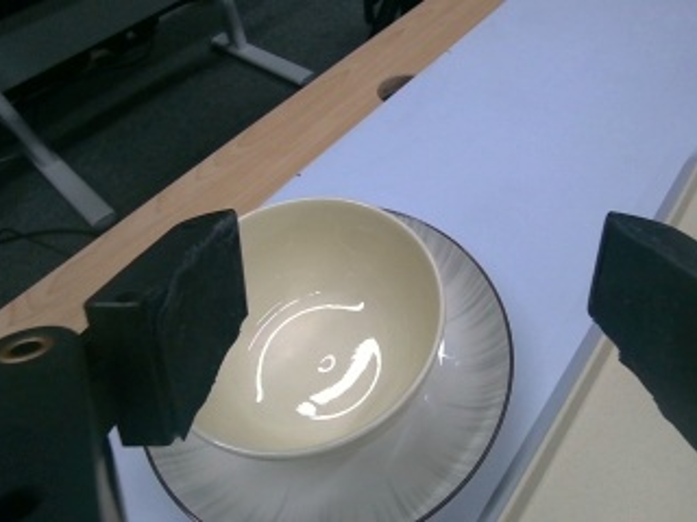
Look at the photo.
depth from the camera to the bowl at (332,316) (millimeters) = 267
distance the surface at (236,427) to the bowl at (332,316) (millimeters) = 77
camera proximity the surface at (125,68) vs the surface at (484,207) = surface at (484,207)
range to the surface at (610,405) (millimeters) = 218
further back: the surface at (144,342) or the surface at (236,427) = surface at (236,427)
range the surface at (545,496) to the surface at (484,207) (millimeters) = 178
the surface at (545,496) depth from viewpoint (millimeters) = 200
